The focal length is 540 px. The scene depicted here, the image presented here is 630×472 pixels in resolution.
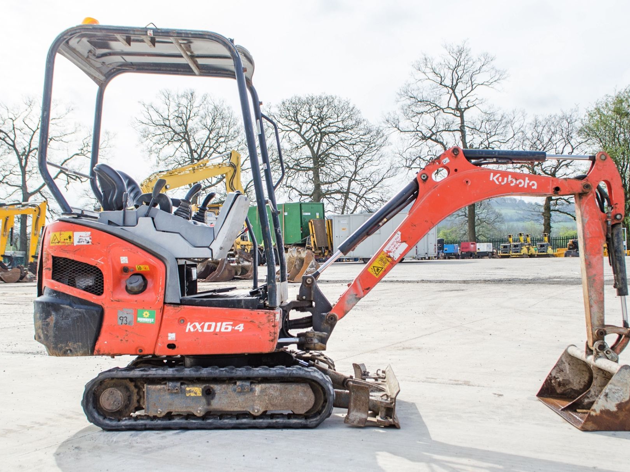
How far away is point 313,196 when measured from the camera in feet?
132

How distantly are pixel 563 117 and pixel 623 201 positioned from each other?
41.2m

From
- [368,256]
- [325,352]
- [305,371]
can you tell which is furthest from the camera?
[368,256]

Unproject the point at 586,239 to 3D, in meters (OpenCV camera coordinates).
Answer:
(2.33, 0.03, 4.57)

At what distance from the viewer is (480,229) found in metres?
51.8

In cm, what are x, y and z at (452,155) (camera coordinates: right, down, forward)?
(121, -71, 473)

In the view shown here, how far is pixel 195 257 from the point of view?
4.22 metres

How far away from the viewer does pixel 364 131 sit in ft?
132

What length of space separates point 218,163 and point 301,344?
35.6 ft

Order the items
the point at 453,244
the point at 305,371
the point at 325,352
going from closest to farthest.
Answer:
the point at 305,371 < the point at 325,352 < the point at 453,244

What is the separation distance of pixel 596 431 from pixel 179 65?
463 cm

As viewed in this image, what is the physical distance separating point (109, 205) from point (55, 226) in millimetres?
443

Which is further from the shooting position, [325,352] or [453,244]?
[453,244]

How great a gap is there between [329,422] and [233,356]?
0.94m

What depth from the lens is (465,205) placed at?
483 centimetres

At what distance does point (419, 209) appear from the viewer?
4.73m

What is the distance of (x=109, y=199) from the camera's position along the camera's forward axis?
14.6 ft

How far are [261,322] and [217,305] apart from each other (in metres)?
0.37

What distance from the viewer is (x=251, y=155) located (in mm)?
4198

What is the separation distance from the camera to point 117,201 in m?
4.42

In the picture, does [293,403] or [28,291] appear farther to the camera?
[28,291]

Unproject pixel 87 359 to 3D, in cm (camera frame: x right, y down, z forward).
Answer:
(-290, 157, 696)
